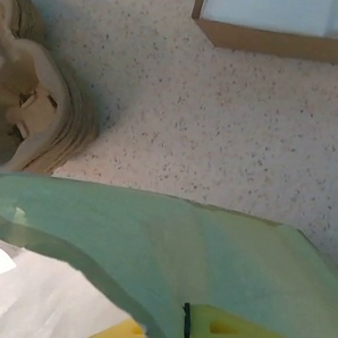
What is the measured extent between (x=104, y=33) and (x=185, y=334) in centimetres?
40.7

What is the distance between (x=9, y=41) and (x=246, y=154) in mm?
225

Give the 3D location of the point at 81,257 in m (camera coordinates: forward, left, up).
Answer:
(0.077, 0.015, -0.015)

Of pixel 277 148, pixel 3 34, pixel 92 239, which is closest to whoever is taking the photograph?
pixel 92 239

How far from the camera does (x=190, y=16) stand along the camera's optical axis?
407mm

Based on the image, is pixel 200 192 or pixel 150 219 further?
pixel 200 192

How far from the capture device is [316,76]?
35.3 cm

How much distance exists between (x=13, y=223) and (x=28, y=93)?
351mm

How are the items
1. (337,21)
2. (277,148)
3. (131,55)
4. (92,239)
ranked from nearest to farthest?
(92,239) → (337,21) → (277,148) → (131,55)

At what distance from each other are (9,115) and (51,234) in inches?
14.24

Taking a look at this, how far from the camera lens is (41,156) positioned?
36.2 centimetres

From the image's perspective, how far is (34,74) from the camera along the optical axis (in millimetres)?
403

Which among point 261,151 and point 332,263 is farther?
point 261,151

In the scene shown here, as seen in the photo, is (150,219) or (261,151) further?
(261,151)

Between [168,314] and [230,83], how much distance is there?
32.5 cm

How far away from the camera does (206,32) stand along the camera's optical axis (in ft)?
1.192

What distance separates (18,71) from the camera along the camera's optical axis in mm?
395

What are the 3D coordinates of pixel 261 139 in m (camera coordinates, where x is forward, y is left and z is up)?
(0.364, -0.076, 0.024)

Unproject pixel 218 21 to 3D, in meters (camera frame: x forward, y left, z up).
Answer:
(0.334, -0.037, 0.111)

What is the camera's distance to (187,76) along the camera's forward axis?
0.399 meters

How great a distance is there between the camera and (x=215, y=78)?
0.388 m

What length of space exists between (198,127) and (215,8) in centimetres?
10.1

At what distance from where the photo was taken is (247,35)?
13.40 inches
